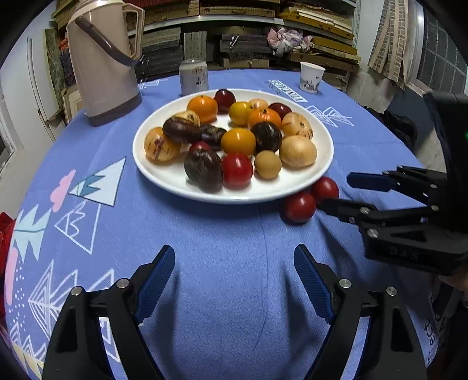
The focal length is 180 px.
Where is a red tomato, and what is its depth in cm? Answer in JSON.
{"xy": [237, 169], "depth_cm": 16.3}
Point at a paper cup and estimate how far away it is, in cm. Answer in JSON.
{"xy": [311, 73], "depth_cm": 36.7}
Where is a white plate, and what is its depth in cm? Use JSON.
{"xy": [171, 177], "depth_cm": 18.3}
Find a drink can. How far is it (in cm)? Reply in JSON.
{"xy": [192, 70], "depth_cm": 30.2}
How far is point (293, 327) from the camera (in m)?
0.108
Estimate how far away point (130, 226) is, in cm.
16.0
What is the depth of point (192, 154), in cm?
15.3
